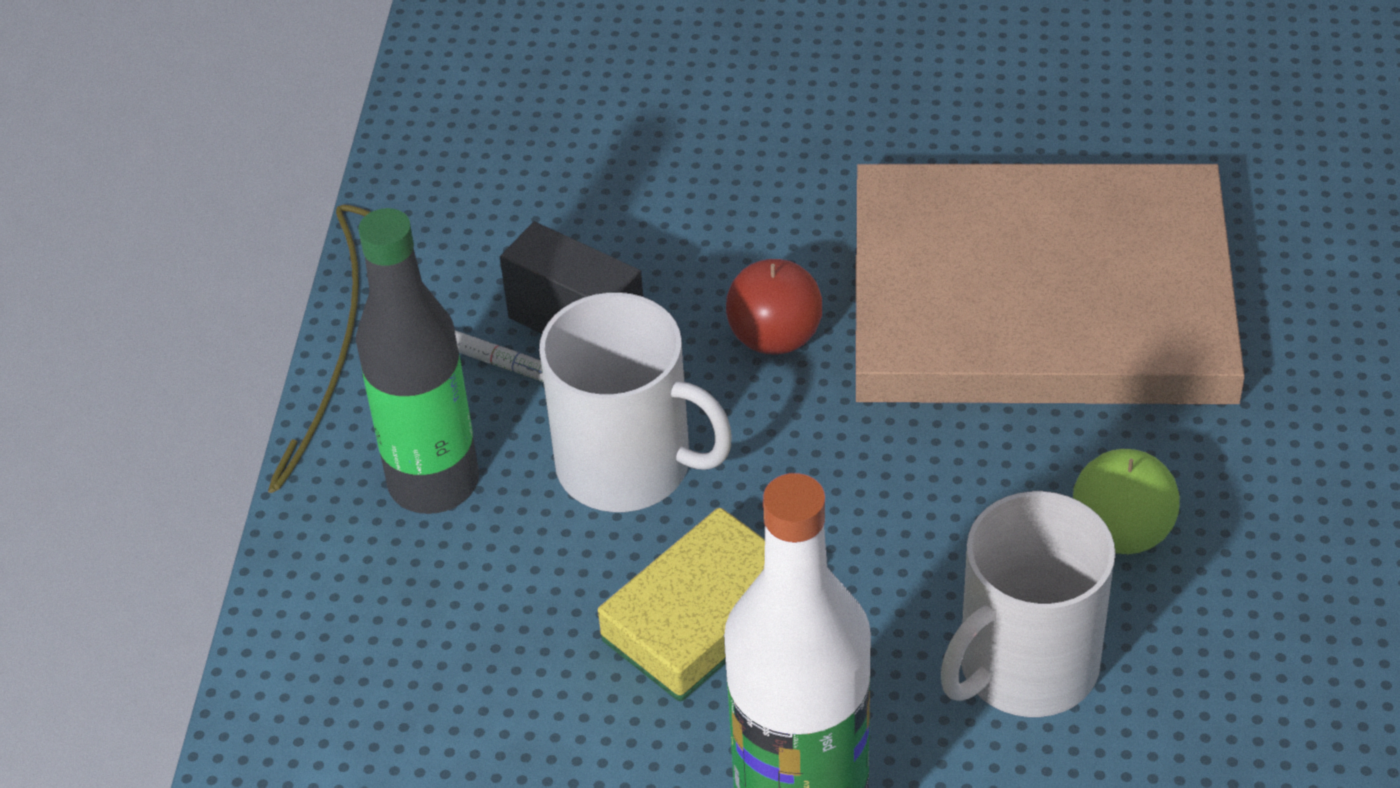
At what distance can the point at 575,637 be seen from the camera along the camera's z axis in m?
1.571

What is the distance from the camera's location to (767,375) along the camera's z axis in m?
1.703

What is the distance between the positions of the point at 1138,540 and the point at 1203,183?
0.317 metres

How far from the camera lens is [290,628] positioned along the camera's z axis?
5.199 ft

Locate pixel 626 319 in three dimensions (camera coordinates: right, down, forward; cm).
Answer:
(-4.6, -4.7, 161.9)

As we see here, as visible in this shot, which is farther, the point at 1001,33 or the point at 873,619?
the point at 1001,33

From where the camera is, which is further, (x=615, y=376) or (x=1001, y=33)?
(x=1001, y=33)

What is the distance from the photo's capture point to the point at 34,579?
2632 millimetres

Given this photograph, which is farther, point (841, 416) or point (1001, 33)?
point (1001, 33)

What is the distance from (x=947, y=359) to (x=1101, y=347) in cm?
10.0

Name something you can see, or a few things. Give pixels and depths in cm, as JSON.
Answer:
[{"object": "mug", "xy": [1026, 637], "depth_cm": 146.0}, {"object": "box", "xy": [1044, 285], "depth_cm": 170.5}]

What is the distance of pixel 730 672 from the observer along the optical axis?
1.342 meters

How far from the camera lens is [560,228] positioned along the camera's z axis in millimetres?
1801

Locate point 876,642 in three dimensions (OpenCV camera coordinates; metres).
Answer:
(0.107, 0.151, 1.559)

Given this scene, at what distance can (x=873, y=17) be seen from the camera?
6.339ft

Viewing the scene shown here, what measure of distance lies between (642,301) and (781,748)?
356 millimetres

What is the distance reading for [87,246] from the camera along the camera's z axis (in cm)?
294.2

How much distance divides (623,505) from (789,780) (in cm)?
30.3
